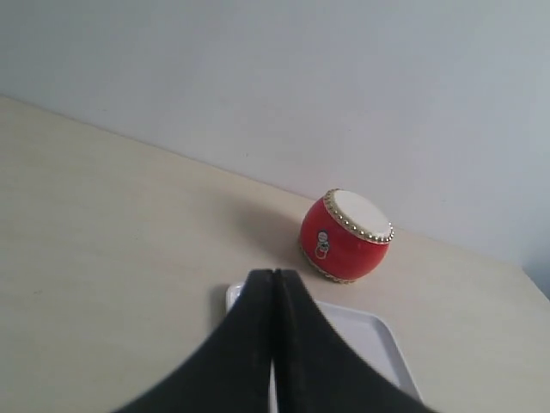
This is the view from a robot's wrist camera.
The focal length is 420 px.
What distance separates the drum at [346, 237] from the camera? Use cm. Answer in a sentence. The drum at [346, 237] lies at roughly 60.5 centimeters from the camera.
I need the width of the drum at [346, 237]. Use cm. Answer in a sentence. The physical width of the drum at [346, 237] comes out to 13.3 centimeters.
